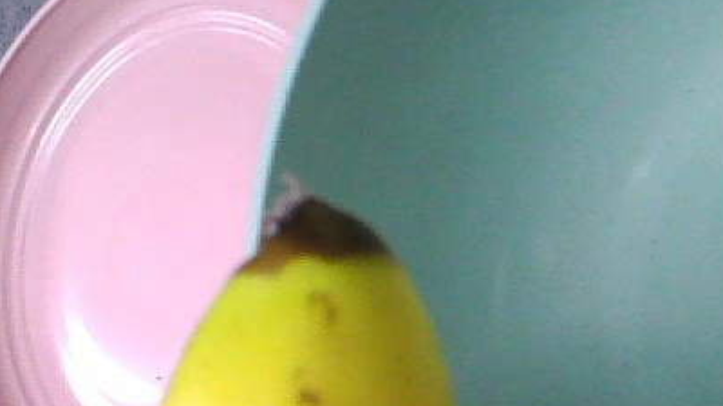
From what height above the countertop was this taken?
It's 22.3 cm up.
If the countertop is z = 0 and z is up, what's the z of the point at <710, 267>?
It's 1.7 cm up.
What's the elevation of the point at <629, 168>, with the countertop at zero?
It's 2.4 cm up.
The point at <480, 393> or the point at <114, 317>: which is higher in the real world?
It's the point at <480, 393>.
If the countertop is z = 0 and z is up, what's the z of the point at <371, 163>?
Its height is 6.7 cm.
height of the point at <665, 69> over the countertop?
It's 2.9 cm up.
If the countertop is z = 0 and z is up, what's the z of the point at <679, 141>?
It's 2.3 cm up.
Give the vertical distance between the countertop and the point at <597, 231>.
It's 2.3 cm up.
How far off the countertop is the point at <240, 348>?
It's 15.5 cm up.
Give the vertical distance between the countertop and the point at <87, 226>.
Its height is 0.0 cm.
